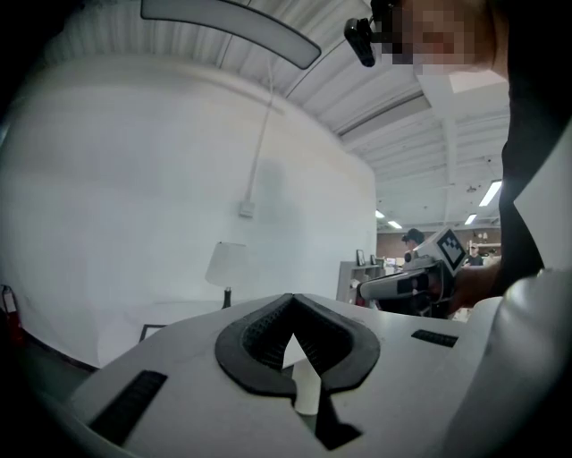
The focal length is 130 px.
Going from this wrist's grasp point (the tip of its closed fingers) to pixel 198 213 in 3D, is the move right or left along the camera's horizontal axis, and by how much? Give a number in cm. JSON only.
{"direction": "left", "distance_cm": 52.6}

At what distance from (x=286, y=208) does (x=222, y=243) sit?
57.7 centimetres

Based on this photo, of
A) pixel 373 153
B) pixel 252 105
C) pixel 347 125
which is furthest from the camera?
pixel 373 153

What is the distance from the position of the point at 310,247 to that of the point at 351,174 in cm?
117.7

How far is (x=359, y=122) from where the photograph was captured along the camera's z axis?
1.282 m

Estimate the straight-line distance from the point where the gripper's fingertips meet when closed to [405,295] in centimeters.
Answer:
15.2

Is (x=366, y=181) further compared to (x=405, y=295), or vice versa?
(x=366, y=181)

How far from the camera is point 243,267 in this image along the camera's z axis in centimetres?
58.1

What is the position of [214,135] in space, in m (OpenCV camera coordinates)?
(-0.499, -0.620, 0.738)

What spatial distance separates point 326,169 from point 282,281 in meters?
1.161

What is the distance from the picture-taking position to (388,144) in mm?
1448

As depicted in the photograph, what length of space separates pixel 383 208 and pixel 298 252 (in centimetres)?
387.0

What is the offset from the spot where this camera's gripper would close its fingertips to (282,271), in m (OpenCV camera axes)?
(-0.055, 0.273, 0.863)

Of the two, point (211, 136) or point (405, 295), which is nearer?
point (405, 295)

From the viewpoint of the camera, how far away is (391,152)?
1.577 m

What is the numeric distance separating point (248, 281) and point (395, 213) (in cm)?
487.0

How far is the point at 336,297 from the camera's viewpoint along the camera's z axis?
1311 mm

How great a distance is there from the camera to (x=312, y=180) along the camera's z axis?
1196 millimetres

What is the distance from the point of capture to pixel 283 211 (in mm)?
1008

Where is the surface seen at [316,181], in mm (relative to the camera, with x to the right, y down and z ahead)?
(262, -442, 1232)

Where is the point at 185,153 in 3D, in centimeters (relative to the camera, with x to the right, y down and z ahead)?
(-62.9, -45.1, 64.0)

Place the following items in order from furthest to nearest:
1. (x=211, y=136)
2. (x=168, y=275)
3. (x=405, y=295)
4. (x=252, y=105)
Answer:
(x=252, y=105), (x=211, y=136), (x=168, y=275), (x=405, y=295)

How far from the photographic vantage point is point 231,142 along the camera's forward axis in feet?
2.636

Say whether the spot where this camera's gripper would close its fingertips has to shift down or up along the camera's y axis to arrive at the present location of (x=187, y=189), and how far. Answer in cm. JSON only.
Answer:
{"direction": "up", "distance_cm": 27.4}

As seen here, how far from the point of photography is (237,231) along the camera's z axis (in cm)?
81.2

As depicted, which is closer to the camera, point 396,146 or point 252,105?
point 252,105

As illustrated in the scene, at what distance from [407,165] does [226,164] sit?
2619 mm
